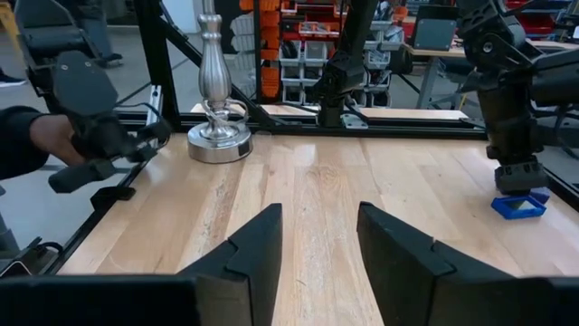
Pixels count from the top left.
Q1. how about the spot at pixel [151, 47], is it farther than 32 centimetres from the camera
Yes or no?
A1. Yes

